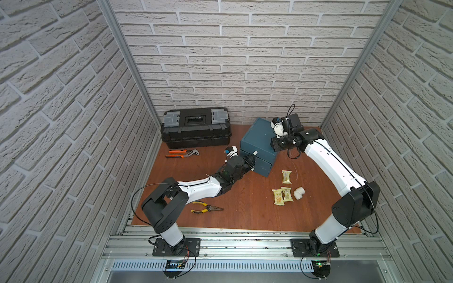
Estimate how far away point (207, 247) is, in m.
0.772
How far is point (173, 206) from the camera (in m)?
0.454
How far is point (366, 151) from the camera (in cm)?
86.1
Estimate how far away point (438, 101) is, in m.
0.554
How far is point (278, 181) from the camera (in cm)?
96.9
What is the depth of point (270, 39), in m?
0.827
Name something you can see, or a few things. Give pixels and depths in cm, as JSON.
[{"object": "black plastic toolbox", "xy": [202, 127], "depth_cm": 98.8}]
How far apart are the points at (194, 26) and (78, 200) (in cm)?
84.6
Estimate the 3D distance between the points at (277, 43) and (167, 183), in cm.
81.2
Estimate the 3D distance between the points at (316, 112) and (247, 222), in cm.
85.1
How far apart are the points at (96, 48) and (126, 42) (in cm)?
19.3
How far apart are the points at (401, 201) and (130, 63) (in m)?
1.384
